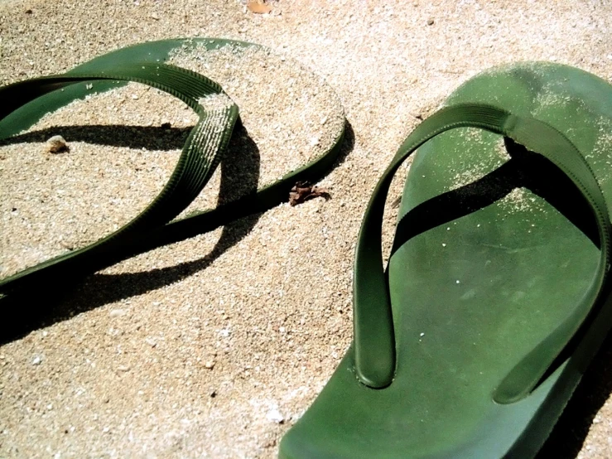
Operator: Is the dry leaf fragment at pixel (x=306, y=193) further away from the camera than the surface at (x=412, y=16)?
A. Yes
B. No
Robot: B.
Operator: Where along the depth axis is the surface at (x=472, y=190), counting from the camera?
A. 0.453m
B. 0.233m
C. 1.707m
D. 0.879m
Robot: A.
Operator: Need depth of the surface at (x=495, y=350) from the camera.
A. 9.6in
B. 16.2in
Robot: B.
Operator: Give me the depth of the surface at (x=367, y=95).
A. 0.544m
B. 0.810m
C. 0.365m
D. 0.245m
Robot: A.
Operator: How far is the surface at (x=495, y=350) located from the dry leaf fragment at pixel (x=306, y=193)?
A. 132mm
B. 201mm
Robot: A.
